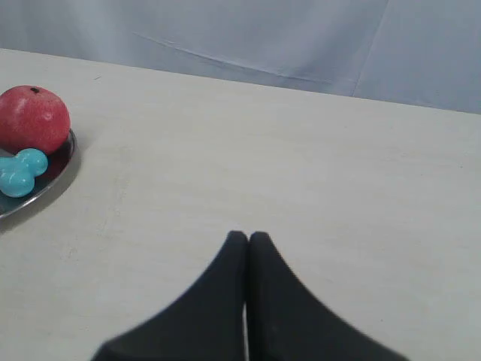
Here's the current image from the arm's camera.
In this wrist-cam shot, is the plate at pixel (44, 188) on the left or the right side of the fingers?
Left

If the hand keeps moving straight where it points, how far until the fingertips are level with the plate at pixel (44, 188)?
24.4 cm

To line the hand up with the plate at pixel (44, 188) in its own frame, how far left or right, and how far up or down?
Left by 19.4 cm, down by 7.8 cm

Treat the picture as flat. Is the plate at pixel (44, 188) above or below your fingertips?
Above

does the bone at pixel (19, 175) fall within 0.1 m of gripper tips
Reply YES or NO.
NO

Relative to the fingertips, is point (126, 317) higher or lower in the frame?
Lower

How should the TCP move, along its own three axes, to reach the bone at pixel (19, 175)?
Left by 21.0 cm, down by 6.0 cm, forward by 23.4 cm

